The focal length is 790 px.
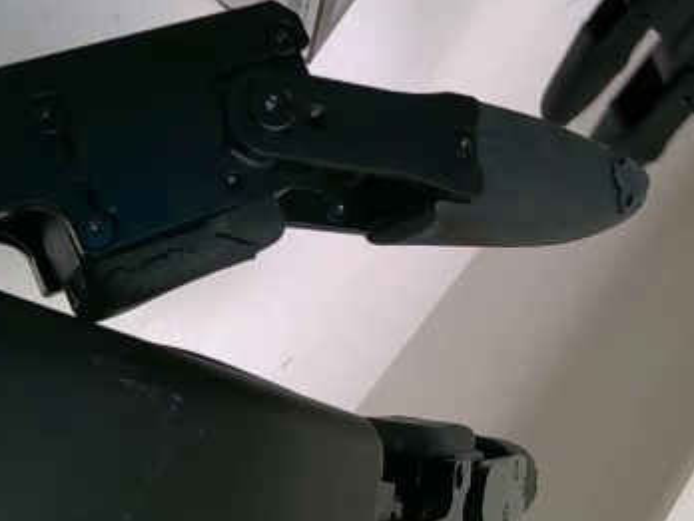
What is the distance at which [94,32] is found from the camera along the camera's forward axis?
0.786 feet

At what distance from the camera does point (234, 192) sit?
0.086 metres

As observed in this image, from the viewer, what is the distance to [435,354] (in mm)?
731

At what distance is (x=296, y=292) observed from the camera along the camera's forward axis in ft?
1.534

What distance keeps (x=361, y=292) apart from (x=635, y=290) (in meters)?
0.356

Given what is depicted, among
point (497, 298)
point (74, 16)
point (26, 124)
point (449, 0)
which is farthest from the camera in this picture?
point (497, 298)

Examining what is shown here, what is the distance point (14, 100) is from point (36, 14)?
0.536ft

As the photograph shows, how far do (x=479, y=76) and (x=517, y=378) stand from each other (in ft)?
1.093

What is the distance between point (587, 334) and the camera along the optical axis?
76.7cm

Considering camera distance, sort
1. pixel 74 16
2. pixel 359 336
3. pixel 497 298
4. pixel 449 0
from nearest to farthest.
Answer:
pixel 74 16, pixel 449 0, pixel 359 336, pixel 497 298

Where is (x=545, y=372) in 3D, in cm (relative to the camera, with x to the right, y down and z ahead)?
(18.7, 10.5, 75.0)

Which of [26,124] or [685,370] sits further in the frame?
[685,370]

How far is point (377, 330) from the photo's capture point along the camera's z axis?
634 mm

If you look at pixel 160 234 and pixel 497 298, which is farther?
pixel 497 298

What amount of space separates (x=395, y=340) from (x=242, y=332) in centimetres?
27.9

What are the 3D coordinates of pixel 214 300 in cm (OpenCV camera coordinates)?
(-6.6, 2.0, 39.2)

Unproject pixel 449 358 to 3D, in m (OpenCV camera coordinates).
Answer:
(0.094, 0.090, 0.734)

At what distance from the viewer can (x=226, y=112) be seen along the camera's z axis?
8.6 centimetres

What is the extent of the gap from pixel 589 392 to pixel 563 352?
4.3 centimetres

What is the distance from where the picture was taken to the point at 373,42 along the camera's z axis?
1.250ft

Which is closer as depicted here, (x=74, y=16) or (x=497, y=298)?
(x=74, y=16)

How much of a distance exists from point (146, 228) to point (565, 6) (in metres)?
0.557

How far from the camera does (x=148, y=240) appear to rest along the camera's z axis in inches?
3.23
